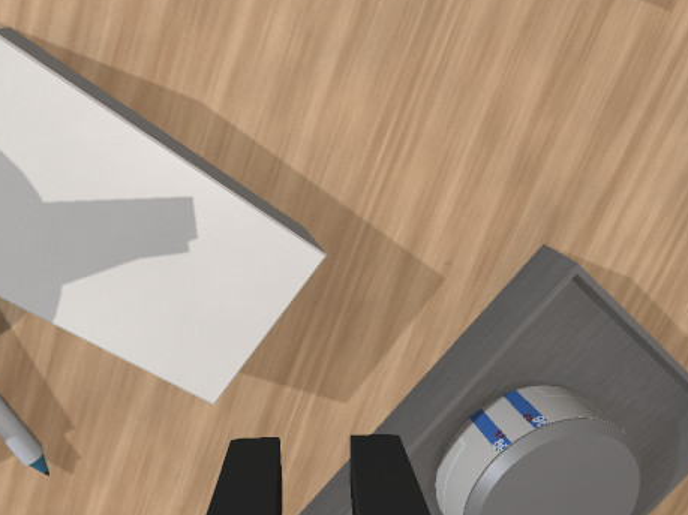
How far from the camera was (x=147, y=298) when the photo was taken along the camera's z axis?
0.201 meters

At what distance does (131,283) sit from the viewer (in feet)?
0.647

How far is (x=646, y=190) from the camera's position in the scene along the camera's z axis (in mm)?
283

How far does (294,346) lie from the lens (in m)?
0.258

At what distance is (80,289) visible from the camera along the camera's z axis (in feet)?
0.634

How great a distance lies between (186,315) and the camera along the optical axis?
0.206 meters

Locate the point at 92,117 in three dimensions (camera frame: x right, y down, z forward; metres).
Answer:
(-0.070, -0.039, 0.178)

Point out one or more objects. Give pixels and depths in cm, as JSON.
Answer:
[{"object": "box", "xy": [96, 220], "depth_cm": 18.8}, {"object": "tray", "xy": [541, 357], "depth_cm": 29.4}, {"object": "can", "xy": [537, 484], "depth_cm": 27.0}]

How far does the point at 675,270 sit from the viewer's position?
303mm

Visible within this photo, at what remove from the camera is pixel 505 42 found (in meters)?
0.241
